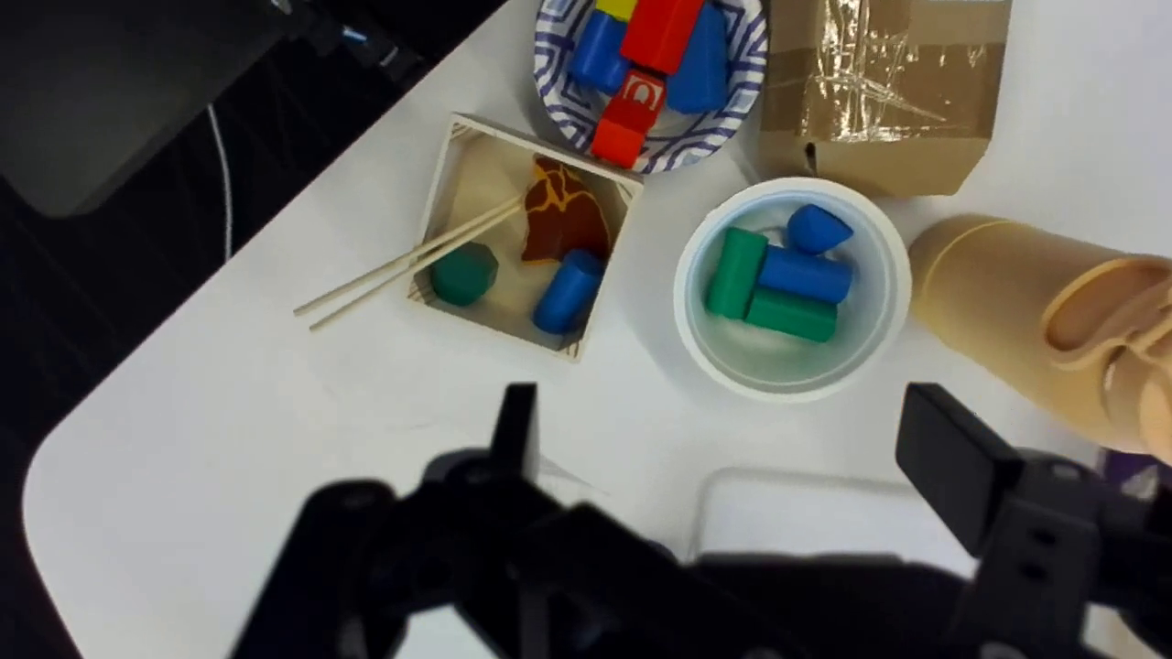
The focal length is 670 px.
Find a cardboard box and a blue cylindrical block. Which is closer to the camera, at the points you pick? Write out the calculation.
Cardboard box: pixel (879, 155), depth: about 43.2 cm
Blue cylindrical block: pixel (568, 290), depth: about 48.0 cm
Depths: 43.2 < 48.0
Answer: cardboard box
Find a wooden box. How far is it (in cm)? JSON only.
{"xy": [484, 168], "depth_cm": 49.5}
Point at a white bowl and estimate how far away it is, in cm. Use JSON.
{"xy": [792, 395], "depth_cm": 47.0}
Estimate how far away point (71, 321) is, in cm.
122.6
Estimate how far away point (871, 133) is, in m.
0.423
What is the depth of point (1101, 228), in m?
0.482
